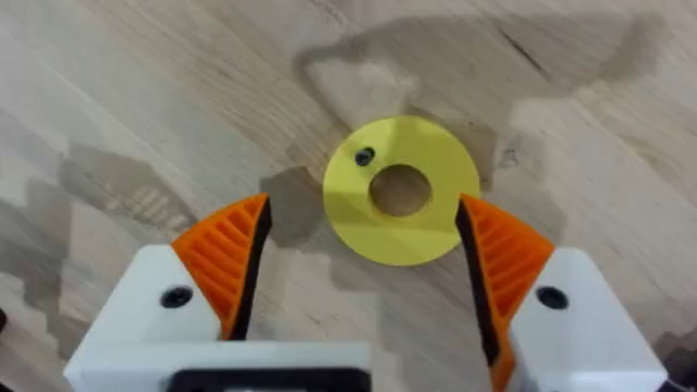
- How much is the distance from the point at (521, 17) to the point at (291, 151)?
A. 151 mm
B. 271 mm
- A.
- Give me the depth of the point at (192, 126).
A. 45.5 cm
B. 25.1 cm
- B.
